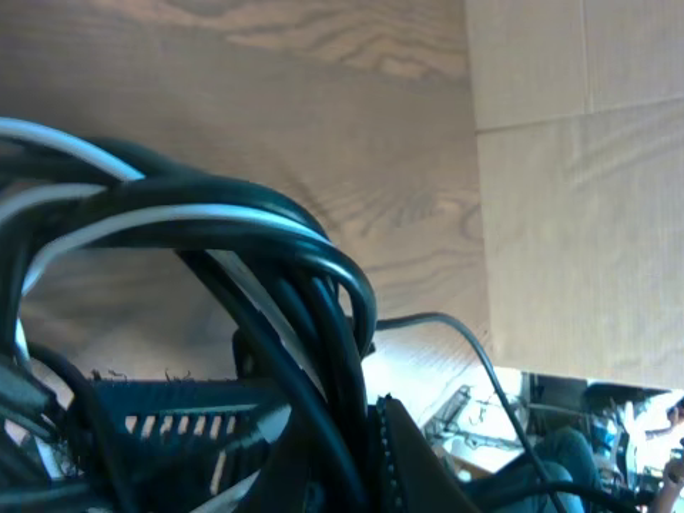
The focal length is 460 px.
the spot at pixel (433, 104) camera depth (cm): 62.1
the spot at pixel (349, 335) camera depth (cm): 9.3
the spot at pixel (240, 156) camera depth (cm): 36.4
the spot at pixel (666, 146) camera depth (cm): 58.8
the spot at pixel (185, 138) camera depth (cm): 32.5
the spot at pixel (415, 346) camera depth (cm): 58.8
